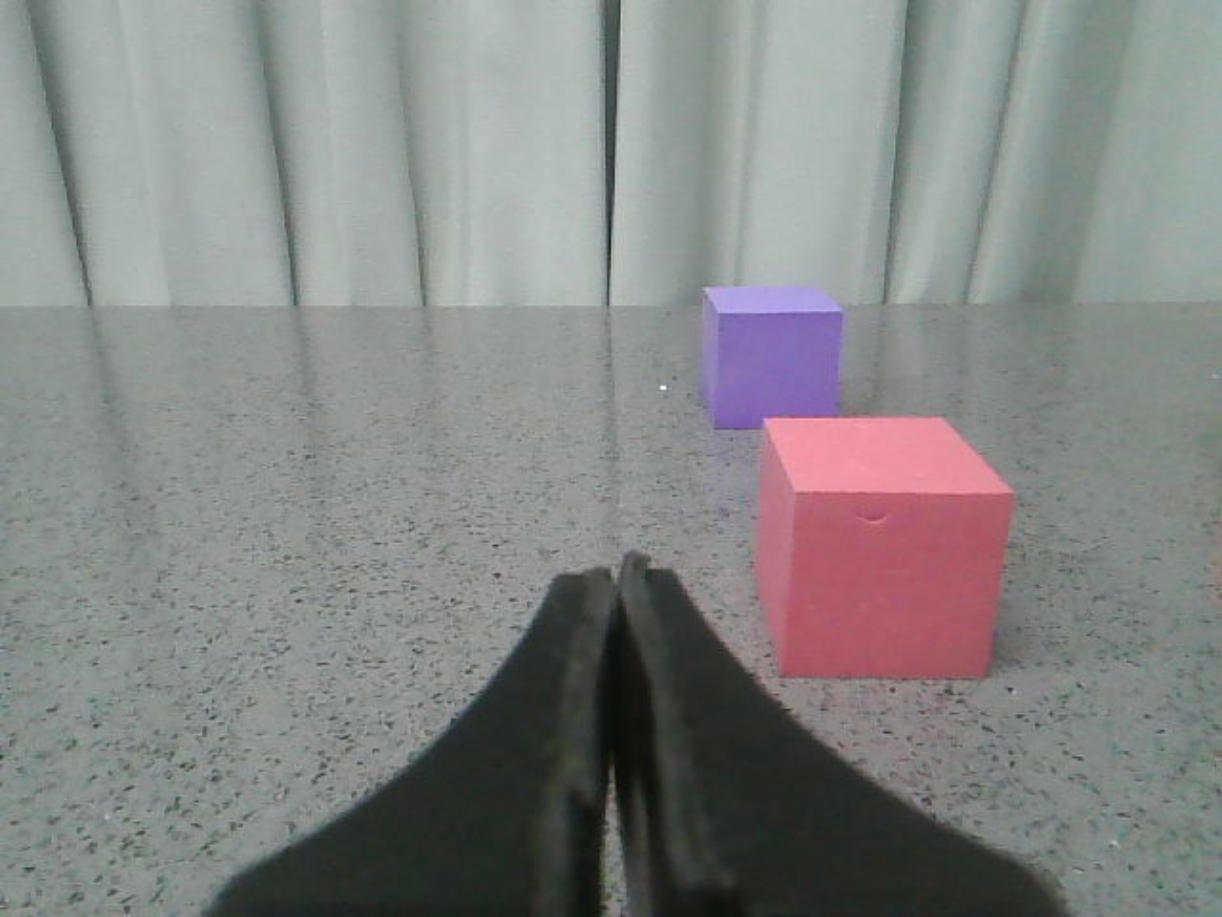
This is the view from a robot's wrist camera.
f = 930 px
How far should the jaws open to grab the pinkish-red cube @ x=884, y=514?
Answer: About 7.4 cm.
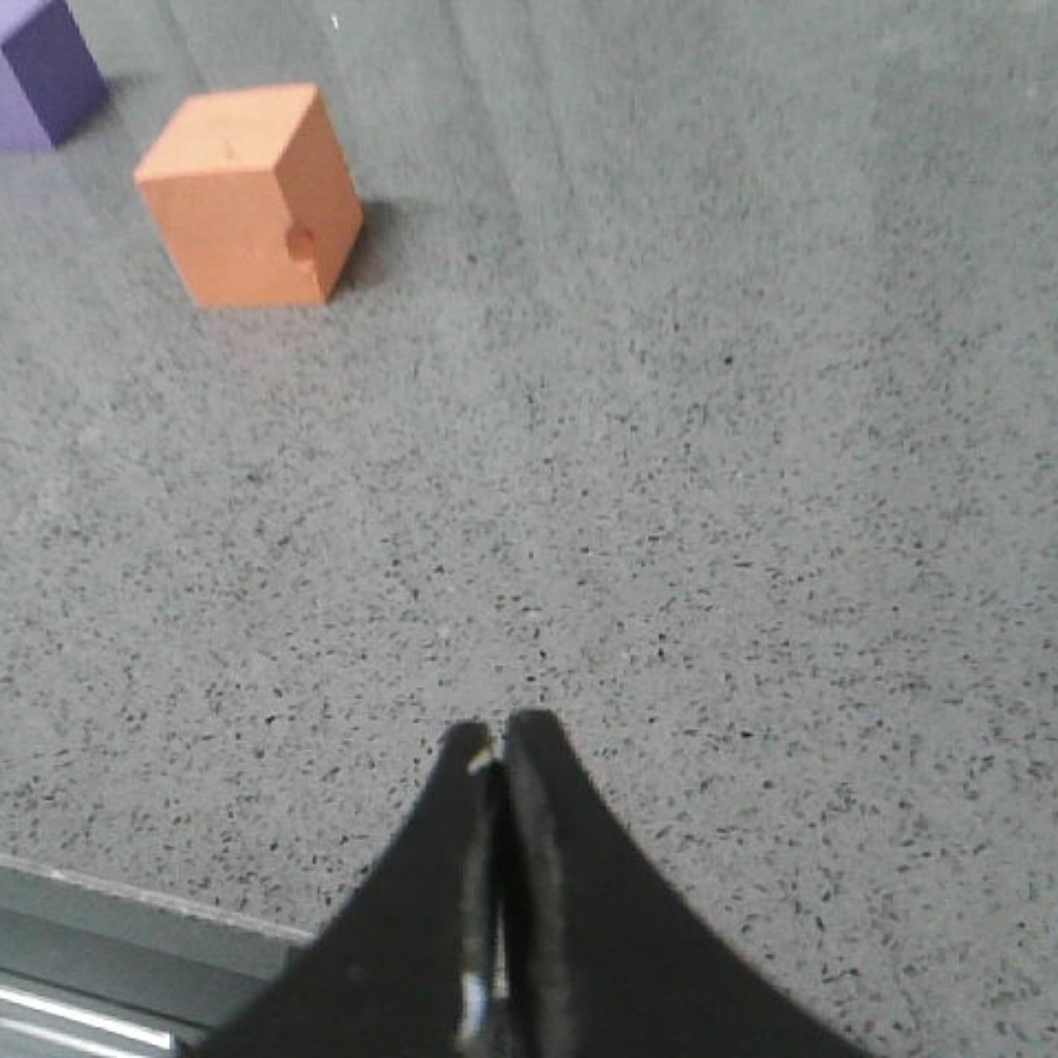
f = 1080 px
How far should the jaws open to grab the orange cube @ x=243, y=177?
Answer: About 8.1 cm.
